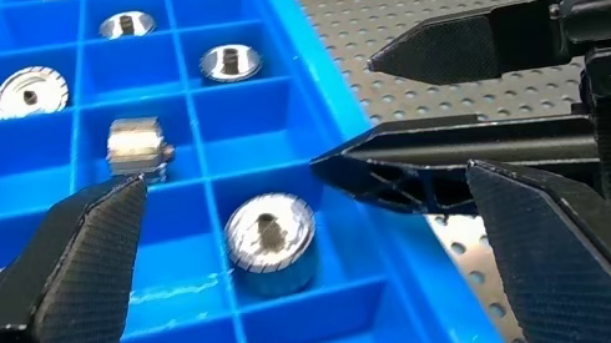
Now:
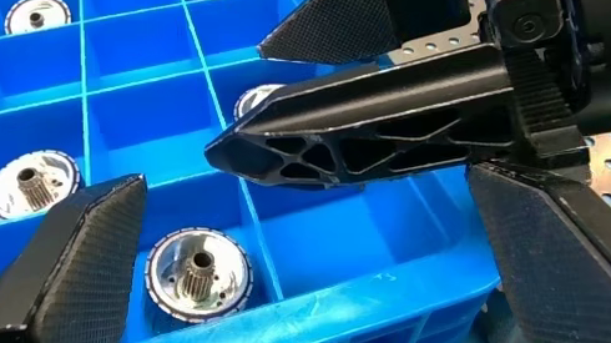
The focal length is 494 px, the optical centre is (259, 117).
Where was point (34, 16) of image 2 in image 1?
[27, 94]
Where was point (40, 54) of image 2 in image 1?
[29, 139]
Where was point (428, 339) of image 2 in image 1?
out of view
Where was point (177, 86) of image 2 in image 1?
[174, 196]
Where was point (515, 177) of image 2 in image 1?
on the gripper
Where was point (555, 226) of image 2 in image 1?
on the gripper
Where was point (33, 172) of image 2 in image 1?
hidden
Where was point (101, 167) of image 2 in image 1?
hidden
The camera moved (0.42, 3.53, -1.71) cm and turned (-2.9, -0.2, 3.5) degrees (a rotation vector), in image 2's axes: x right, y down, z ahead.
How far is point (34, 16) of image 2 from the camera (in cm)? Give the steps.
Same point in image 1: (27, 94)
Lens distortion: small
Without the rotation = (27, 94) rotated by (2.9, 0.2, -3.5) degrees = (27, 83)
Shift in y = 83 - 16 = 67 px
Pixels from centre = 83 - 117 = -34 px
Depth = (focal length * move down - pixels from centre * move ahead) / shift = (494 * 3.53 - (-34) * (-1.71)) / 67 = (1743.82 - 58.14) / 67 = 1685.68 / 67 = 25.2 cm
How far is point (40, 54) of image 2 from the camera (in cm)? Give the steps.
Same point in image 1: (29, 139)
Lens distortion: small
Without the rotation = (29, 139) rotated by (2.9, 0.2, -3.5) degrees = (32, 128)
Shift in y = 128 - 54 = 74 px
Pixels from centre = 128 - 117 = 11 px
Depth = (focal length * move down - pixels from centre * move ahead) / shift = (494 * 3.53 - 11 * (-1.71)) / 74 = (1743.82 - (-18.81)) / 74 = 1762.63 / 74 = 23.8 cm
